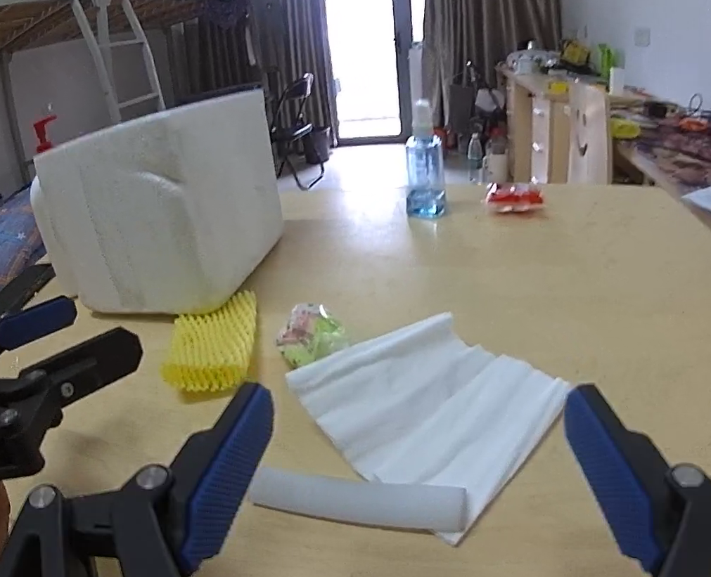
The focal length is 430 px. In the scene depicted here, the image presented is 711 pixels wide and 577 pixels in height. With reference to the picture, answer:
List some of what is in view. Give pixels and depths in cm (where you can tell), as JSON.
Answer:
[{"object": "yellow foam net sleeve", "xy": [214, 346]}, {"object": "white cloth sheet", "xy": [432, 405], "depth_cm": 22.5}, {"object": "white foam tube", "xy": [358, 504], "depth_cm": 18.7}, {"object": "big white foam block", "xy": [164, 223], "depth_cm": 29.9}]

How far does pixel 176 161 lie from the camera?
0.275 metres

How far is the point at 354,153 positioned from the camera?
3.567 meters

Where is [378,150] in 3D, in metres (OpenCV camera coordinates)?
(0.177, -1.189, 3.603)

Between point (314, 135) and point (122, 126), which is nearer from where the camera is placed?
point (122, 126)

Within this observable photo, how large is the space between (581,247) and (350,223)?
0.812 ft

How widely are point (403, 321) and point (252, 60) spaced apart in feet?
11.003

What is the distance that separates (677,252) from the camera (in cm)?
34.3

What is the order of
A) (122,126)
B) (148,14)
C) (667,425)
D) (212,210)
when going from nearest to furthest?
(667,425)
(122,126)
(212,210)
(148,14)

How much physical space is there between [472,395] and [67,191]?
346 millimetres

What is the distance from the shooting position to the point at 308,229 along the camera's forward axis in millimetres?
478

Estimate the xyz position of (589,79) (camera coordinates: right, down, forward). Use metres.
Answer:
(1.189, -1.097, 1.814)

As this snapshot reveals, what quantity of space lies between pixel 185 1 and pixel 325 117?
1705 mm

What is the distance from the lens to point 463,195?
517 mm

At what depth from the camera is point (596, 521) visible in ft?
0.518

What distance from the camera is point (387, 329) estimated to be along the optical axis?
1.020 ft

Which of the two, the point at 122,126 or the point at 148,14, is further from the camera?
the point at 148,14

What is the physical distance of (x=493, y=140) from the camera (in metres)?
2.617
